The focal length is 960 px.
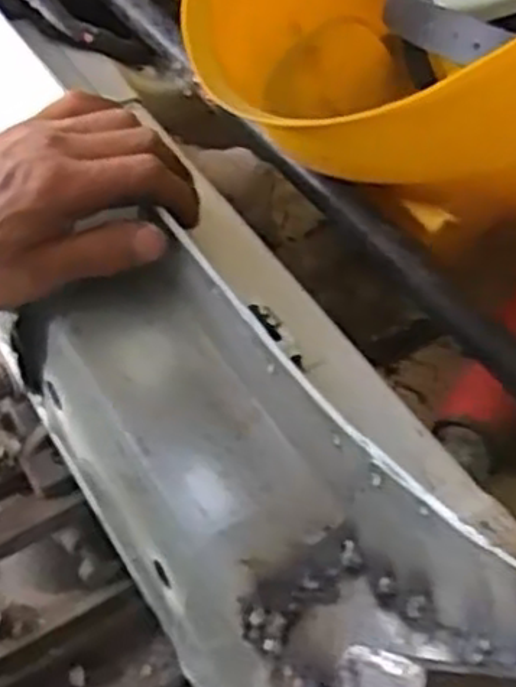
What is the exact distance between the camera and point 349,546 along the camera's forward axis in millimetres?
397

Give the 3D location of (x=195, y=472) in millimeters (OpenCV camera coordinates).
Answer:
(-27, 54, 417)

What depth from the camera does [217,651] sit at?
0.431m

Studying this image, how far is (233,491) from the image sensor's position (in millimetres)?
414

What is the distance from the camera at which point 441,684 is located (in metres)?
0.241

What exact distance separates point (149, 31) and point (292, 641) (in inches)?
16.38

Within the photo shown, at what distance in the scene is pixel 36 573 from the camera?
80.6 cm

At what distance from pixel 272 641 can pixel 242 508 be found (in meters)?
0.054

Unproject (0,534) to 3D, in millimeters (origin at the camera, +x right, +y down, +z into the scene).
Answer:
(-161, 118, 616)

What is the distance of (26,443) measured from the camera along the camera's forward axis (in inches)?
25.33

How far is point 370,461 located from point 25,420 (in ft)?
1.127

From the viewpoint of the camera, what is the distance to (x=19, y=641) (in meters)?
0.782

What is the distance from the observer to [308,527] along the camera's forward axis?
1.327 feet

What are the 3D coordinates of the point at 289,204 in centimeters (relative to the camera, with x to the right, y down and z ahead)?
(2.3, -10.3, 70.3)

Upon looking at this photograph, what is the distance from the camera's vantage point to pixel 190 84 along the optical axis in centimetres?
62.0
